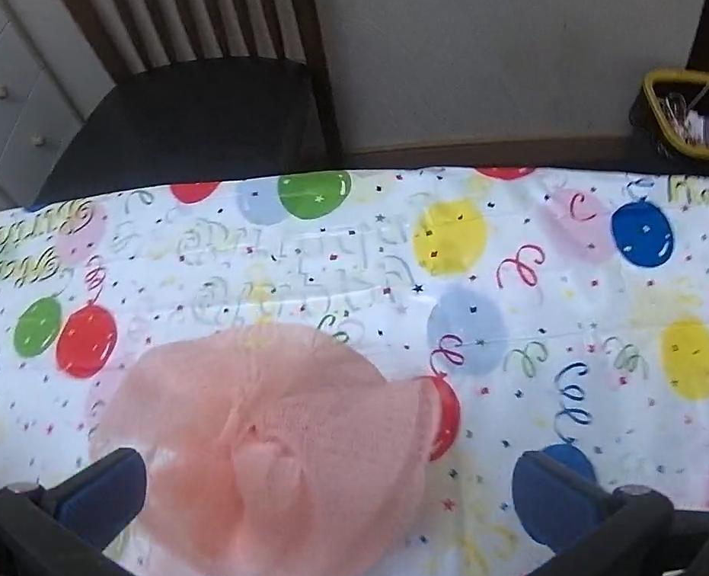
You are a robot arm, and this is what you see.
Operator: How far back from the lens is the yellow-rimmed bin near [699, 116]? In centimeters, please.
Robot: 95.4 centimeters
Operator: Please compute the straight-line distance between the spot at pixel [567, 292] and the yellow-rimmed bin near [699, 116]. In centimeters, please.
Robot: 96.7 centimeters
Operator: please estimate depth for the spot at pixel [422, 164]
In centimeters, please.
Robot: 122.2 centimeters
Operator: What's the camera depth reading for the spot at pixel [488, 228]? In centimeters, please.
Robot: 29.5 centimeters
